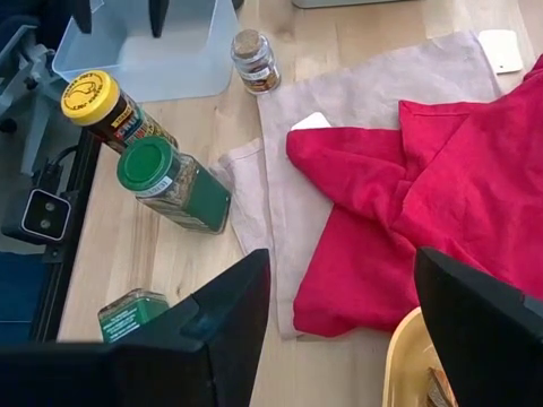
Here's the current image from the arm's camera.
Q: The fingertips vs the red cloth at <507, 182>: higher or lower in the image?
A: lower
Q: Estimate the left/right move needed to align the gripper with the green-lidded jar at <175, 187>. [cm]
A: 11 centimeters left
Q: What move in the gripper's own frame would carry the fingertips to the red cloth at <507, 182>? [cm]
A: 15 centimeters right, 3 centimeters down, 18 centimeters forward
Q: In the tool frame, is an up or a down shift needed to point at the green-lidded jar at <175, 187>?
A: down
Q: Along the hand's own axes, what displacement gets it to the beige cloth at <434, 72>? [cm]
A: 11 centimeters right, 5 centimeters up, 29 centimeters forward
